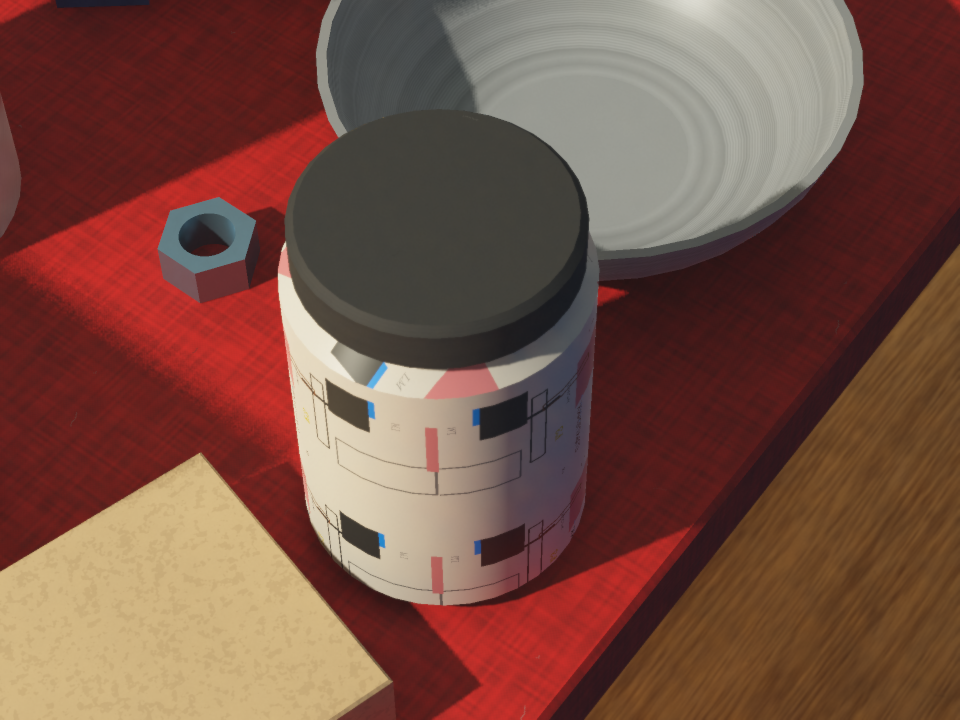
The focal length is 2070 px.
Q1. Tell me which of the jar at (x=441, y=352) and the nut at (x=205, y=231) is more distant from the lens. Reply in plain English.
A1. It's the nut.

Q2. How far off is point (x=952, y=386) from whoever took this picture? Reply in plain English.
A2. It's 152.7 cm away.

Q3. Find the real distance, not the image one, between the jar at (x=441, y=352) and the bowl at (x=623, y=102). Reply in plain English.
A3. Around 21.3 cm.

